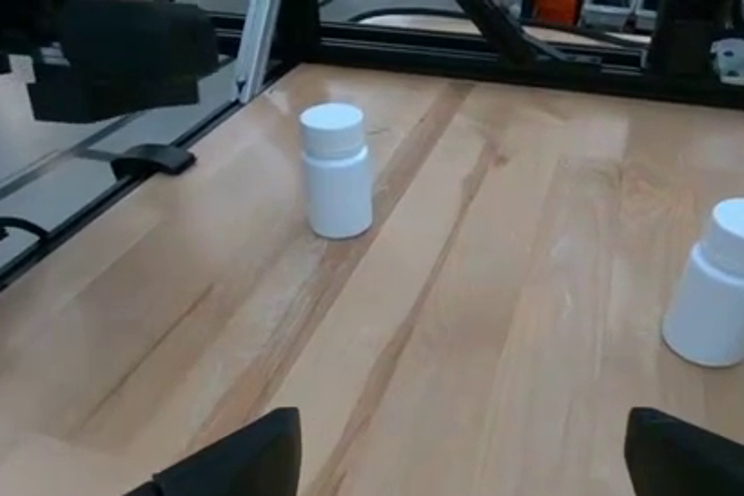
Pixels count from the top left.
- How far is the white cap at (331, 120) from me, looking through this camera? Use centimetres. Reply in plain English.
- The z-distance from the camera to the white cap at (331, 120) is 32.3 centimetres.
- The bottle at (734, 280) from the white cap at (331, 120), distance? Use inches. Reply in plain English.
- The white cap at (331, 120) lies at a distance from the bottle at (734, 280) of about 8.5 inches.
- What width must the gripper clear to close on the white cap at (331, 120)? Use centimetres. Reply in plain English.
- Measured across, the white cap at (331, 120) comes to 3.4 centimetres.
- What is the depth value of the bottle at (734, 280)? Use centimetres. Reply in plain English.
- From the lens, the bottle at (734, 280) is about 24.8 centimetres away.
